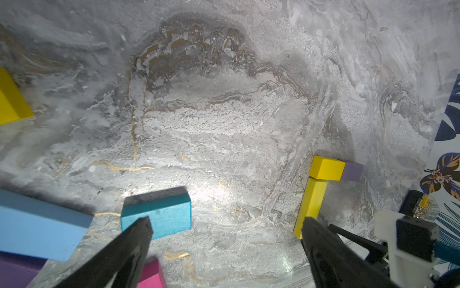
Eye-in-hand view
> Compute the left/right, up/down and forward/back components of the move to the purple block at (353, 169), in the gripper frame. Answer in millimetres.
Right 214 mm, then down 80 mm, then forward 156 mm
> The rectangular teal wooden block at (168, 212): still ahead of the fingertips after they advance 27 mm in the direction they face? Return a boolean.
True
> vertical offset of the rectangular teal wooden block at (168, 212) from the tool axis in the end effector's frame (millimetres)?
Down 38 mm
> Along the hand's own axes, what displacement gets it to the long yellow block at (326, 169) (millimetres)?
Right 149 mm, then down 60 mm, then forward 130 mm
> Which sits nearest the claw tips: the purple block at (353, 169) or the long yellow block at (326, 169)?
The long yellow block
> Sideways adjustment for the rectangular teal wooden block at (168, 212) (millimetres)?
Left 54 mm
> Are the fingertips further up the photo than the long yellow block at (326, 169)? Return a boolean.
False
